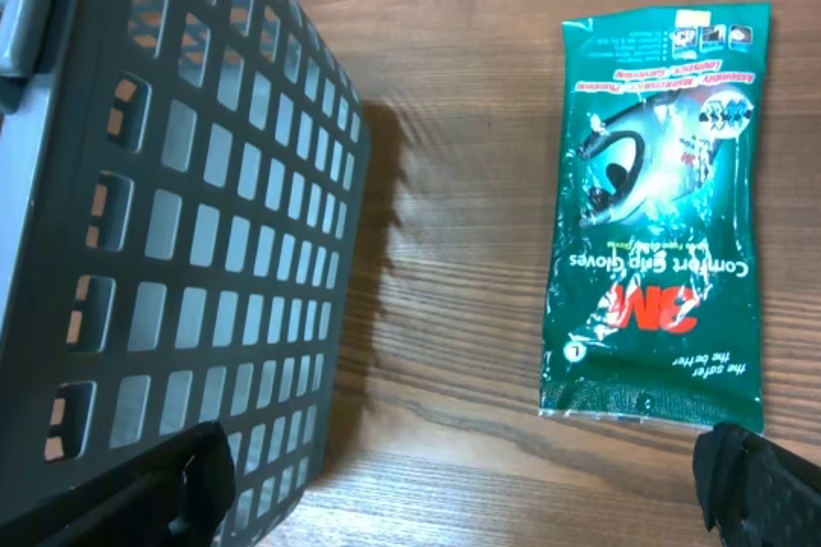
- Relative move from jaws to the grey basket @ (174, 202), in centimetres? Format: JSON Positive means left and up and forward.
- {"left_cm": 11.8, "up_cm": 1.2, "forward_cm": 11.7}
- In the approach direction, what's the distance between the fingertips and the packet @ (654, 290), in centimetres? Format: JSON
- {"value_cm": 22.2}
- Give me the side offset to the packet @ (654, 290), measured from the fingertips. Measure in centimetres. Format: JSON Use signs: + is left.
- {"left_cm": -12.4}
